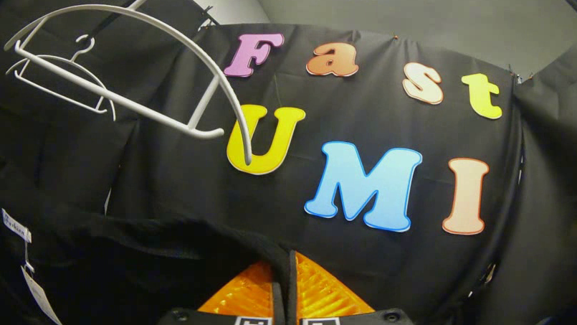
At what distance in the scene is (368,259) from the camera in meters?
0.609

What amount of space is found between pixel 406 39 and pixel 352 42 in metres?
0.287

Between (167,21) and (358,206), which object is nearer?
(358,206)

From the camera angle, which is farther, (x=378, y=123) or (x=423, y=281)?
(x=378, y=123)

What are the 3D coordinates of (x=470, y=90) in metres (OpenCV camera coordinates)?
(0.777, -0.336, 0.704)

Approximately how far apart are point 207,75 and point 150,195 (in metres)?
0.689

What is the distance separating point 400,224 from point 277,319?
667 millimetres

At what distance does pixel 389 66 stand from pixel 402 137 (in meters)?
0.390

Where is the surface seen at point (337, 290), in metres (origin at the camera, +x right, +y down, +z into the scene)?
(0.023, 0.068, 0.090)

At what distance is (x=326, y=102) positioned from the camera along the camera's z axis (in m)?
0.861

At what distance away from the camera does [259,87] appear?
972mm

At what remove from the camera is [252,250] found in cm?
12.4

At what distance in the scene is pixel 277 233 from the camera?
719 millimetres

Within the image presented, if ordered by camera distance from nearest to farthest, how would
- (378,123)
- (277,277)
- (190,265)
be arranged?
1. (277,277)
2. (190,265)
3. (378,123)

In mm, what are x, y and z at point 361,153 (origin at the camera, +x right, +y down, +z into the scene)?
(246, -32, 746)

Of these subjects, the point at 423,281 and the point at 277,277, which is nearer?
the point at 277,277

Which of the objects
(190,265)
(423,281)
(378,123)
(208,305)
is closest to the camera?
(208,305)

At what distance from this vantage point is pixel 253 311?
7.5 centimetres

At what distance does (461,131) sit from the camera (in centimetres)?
66.2

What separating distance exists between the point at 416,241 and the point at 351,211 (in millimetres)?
237

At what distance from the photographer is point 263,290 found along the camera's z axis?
0.306 ft

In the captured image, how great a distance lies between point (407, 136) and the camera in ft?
2.368

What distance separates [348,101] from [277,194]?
1.559ft
